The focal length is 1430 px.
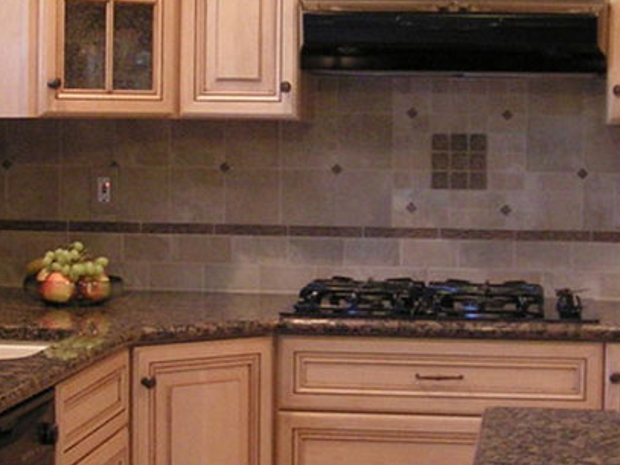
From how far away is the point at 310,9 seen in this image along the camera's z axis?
12.3 feet

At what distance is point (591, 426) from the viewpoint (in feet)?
7.64

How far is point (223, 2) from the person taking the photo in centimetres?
379

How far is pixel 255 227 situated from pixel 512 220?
0.74m

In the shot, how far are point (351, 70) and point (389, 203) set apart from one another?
0.49m

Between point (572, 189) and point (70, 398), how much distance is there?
1665 millimetres

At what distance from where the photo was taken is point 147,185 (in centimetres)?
418

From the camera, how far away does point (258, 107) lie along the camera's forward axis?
3.80 m

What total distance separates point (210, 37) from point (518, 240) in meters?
1.05

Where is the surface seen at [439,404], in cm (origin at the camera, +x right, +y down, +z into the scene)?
(33, 43, 360)

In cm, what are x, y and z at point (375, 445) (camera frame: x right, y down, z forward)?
(17, 54, 363)

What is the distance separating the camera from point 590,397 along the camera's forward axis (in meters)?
3.55

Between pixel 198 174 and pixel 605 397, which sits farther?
pixel 198 174

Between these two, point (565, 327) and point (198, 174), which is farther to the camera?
point (198, 174)

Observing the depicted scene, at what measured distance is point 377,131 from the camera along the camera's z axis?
409 centimetres

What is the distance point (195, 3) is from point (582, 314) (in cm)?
131

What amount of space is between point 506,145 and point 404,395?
0.86 metres

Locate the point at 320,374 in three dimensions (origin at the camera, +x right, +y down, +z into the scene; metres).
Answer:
(0.03, 0.36, 3.63)

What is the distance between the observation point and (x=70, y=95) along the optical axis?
3.74 meters

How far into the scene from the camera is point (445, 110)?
407 centimetres
